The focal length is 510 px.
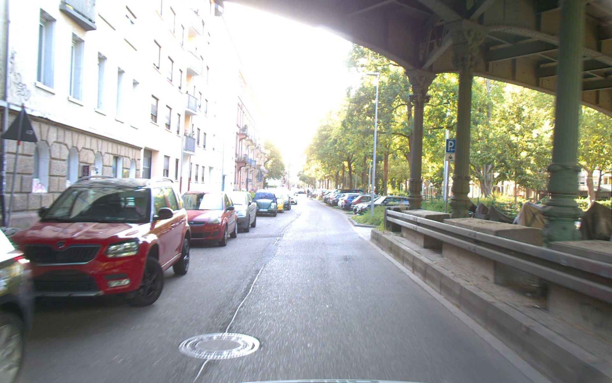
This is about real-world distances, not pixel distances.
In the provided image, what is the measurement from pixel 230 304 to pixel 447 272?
335cm

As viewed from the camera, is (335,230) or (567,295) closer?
(567,295)

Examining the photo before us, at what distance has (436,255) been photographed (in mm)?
9924

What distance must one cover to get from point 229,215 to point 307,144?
49.2 metres

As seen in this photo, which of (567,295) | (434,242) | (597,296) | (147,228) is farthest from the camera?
(434,242)

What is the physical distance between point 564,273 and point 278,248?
9.65 meters

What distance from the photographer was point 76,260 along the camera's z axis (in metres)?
5.98

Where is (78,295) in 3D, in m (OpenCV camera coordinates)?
(-2.66, 1.17, 5.89)

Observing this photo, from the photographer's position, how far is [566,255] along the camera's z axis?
16.3ft

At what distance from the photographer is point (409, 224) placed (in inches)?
493

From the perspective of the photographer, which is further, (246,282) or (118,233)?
(246,282)

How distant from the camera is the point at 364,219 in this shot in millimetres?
25710

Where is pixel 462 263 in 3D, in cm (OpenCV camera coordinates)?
(251, 118, 849)

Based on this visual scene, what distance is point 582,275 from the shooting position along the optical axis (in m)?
4.80

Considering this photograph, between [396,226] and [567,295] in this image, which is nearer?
[567,295]

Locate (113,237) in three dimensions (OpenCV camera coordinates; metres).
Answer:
(-2.41, 0.58, 6.30)

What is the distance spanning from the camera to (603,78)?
19.0 meters

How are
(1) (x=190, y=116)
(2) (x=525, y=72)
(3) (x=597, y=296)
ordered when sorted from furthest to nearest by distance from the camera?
(1) (x=190, y=116) → (2) (x=525, y=72) → (3) (x=597, y=296)

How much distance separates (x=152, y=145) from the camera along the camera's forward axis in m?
26.3

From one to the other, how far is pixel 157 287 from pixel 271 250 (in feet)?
22.5

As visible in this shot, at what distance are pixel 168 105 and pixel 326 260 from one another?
68.4ft

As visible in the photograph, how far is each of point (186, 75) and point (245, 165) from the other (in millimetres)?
36228

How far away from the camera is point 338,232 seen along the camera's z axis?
65.4 feet
